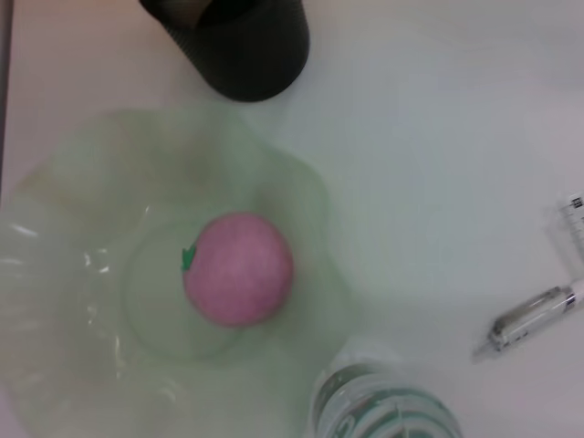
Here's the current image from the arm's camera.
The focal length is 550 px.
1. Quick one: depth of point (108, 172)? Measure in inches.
The range from the camera to point (108, 172) is 14.4 inches.
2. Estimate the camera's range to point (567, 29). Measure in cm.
From the viewpoint of this photo, point (567, 29) is 34.8 centimetres away.
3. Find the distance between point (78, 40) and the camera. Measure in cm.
In camera coordinates, point (78, 40) has a depth of 40.6 centimetres.
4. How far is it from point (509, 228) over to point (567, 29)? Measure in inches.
A straight line from point (509, 228) to point (567, 29) would be 5.1 inches long.
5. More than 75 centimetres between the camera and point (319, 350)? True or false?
False.
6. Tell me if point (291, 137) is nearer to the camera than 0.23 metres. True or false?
False.
